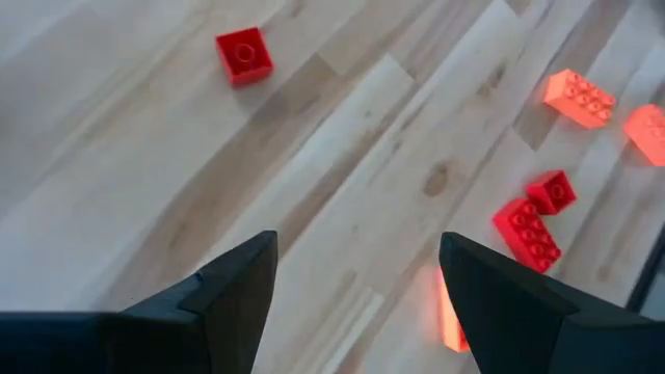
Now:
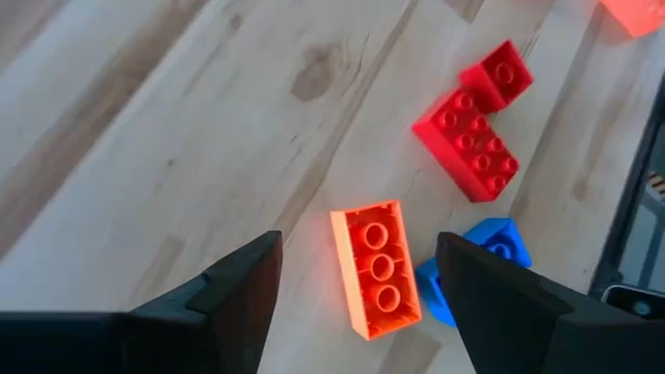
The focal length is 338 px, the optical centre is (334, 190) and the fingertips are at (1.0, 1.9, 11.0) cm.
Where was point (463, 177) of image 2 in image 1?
[524, 257]
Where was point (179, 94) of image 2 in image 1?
[363, 186]
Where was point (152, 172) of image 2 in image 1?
[344, 233]
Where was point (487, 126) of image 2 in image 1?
[543, 226]
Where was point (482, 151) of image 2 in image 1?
[538, 242]
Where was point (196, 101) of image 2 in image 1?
[372, 192]
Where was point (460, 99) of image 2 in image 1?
[527, 207]
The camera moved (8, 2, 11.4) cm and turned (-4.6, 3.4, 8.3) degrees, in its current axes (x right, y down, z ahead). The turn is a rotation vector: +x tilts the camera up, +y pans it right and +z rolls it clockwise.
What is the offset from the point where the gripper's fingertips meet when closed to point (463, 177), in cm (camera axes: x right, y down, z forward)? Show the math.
Match in image 1: (524, 257)
Lens distortion: small
Corrected for the turn = (524, 257) rotated by (4.6, -3.4, -8.3) degrees = (502, 202)
Disparity in x = 502 - 463 = 39 px
Pixels from centre = 502 - 334 = 168 px
Depth = (focal length * move right - pixels from centre * move ahead) / disparity = (338 * 8 - 168 * 11.4) / 39 = (2704 - 1915.2) / 39 = 788.8 / 39 = 20.2 cm
Right of the camera = (x - centre x) * depth / focal length = (463 - 334) * 20.2 / 338 = 7.7 cm
Down from the camera = (y - centre y) * depth / focal length = (177 - 190) * 20.2 / 338 = -0.8 cm
Offset = (right, down, depth) - fingertips = (7.7, -0.8, 20.2) - (1.0, 1.9, 11.0) = (6.7, -2.7, 9.2) cm
Would closing now pinch that exact spot? no
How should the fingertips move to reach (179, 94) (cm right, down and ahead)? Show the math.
Match in image 1: (363, 186)
Lens distortion: small
Corrected for the turn = (363, 186) rotated by (4.6, -3.4, -8.3) degrees = (340, 156)
Disparity in x = 340 - 179 = 161 px
Pixels from centre = 340 - 334 = 6 px
Depth = (focal length * move right - pixels from centre * move ahead) / disparity = (338 * 8 - 6 * 11.4) / 161 = (2704 - 68.4) / 161 = 2635.6 / 161 = 16.4 cm
Right of the camera = (x - centre x) * depth / focal length = (179 - 334) * 16.4 / 338 = -7.5 cm
Down from the camera = (y - centre y) * depth / focal length = (94 - 190) * 16.4 / 338 = -4.7 cm
Offset = (right, down, depth) - fingertips = (-7.5, -4.7, 16.4) - (1.0, 1.9, 11.0) = (-8.5, -6.6, 5.4) cm
Would closing now pinch that exact spot? no
